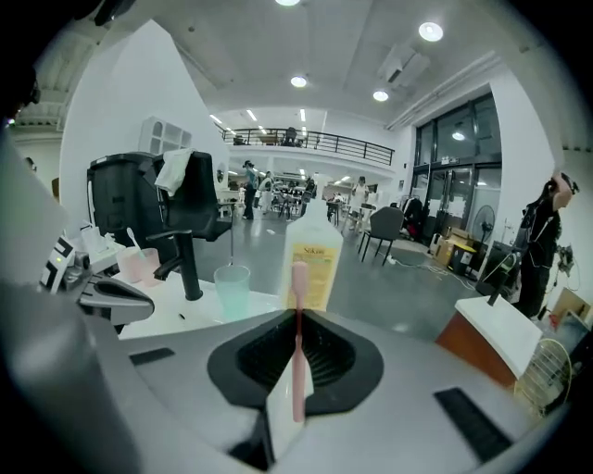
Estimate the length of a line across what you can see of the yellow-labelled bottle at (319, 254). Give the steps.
True size ≈ 9.1 cm
Edges: (284, 251), (339, 257)
Apparent size = sqrt((339 - 284)^2 + (257 - 251)^2) = 55 px
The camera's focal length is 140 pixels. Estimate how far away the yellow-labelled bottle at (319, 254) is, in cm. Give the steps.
Depth = focal length * true size / apparent size = 140 * 9.1 / 55 = 23.2 cm
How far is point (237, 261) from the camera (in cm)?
153.5
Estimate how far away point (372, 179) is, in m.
5.486
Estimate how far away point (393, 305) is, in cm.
114.3
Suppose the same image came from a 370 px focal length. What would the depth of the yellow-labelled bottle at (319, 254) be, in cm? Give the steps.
Depth = focal length * true size / apparent size = 370 * 9.1 / 55 = 61.2 cm
